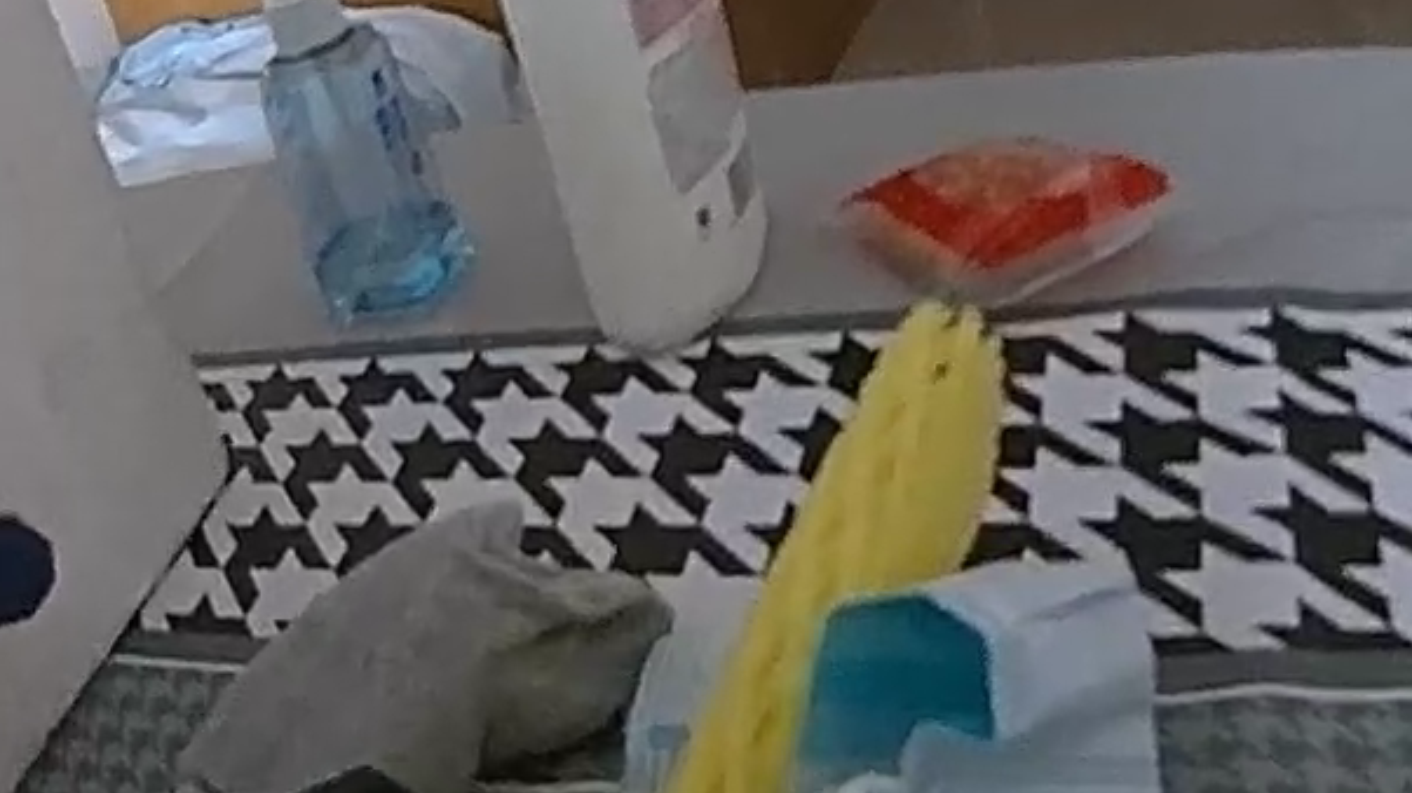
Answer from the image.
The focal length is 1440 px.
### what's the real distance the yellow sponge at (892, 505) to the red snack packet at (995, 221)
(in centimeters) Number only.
19.0

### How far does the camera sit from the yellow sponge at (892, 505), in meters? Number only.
0.186

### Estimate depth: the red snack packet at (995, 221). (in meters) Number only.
0.364

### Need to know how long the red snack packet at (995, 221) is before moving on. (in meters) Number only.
0.073

